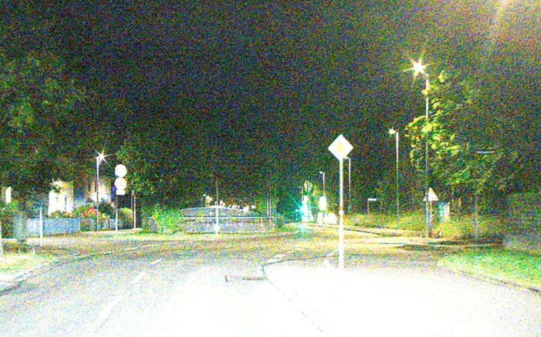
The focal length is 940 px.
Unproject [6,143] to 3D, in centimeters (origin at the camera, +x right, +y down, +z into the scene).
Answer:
(-669, -61, 2329)

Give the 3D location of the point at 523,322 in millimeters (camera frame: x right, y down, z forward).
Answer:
(3063, 1790, 11521)

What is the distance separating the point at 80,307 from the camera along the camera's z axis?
13.7 m

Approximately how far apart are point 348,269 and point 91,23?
52.1 feet

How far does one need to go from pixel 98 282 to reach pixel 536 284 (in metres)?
8.17

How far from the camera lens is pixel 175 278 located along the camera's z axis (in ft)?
62.5

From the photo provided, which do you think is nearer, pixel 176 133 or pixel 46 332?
pixel 46 332

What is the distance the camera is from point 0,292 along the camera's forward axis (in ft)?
56.5

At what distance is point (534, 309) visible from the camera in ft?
42.2

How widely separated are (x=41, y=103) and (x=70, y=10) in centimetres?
1012

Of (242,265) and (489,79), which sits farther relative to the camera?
(489,79)

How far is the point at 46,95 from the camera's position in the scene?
75.2 feet

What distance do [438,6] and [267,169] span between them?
31662 mm

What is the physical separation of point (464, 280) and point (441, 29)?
85.7 feet

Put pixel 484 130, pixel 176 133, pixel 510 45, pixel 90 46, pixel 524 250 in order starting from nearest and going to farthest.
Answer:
pixel 524 250, pixel 90 46, pixel 510 45, pixel 484 130, pixel 176 133

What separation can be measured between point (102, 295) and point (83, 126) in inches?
845

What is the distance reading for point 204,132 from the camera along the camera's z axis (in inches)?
2049

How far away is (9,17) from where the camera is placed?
23495 mm

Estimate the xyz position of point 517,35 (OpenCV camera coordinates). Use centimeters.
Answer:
(1019, -523, 3969)

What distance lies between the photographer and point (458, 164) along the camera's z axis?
54.5m

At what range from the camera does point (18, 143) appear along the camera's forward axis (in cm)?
2328

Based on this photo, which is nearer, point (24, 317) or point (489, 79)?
point (24, 317)

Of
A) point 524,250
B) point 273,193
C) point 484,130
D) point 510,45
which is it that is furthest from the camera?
point 273,193
